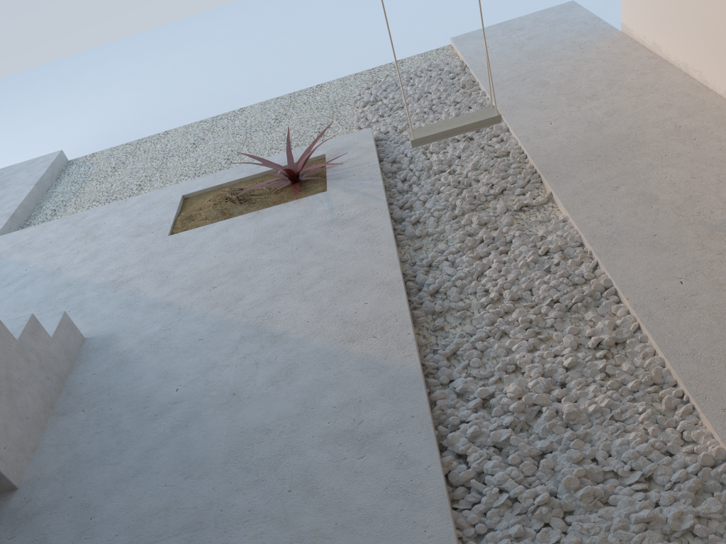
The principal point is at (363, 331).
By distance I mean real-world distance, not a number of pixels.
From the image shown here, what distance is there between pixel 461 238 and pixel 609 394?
1240 millimetres

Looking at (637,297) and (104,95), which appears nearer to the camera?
(637,297)

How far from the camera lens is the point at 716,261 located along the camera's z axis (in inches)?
96.8

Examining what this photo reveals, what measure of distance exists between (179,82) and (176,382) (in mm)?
8308

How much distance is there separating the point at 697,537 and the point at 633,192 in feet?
5.84

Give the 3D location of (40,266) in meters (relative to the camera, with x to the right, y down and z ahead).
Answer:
(-2.06, -0.41, 4.00)

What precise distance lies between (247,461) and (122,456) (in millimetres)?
562

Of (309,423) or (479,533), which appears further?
(309,423)

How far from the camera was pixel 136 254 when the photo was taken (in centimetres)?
376

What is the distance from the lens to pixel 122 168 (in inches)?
211

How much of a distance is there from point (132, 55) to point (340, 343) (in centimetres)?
1191

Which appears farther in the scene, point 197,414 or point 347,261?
point 347,261

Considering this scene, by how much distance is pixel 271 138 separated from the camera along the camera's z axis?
16.2 ft

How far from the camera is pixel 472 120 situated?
3123 mm

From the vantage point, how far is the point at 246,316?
2.94m

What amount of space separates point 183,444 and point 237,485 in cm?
35

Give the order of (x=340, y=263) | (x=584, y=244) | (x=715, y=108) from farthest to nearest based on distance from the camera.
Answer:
1. (x=715, y=108)
2. (x=340, y=263)
3. (x=584, y=244)

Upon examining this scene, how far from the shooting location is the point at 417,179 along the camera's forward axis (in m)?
3.74

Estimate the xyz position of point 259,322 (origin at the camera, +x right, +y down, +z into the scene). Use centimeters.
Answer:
(-48, -4, 288)

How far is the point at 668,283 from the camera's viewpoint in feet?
8.00

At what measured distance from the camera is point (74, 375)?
2.95 meters

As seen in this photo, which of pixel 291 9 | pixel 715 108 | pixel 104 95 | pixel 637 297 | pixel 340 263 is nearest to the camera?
pixel 637 297

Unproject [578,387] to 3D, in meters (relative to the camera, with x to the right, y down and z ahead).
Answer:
(0.75, 0.20, 2.19)
